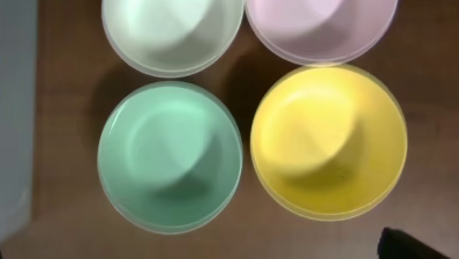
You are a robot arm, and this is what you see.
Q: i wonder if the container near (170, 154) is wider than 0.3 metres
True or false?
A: false
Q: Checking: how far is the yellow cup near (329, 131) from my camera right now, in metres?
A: 0.337 metres
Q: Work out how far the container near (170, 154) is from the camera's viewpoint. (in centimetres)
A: 35.3 centimetres
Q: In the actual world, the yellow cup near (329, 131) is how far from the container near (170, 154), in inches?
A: 5.8 inches
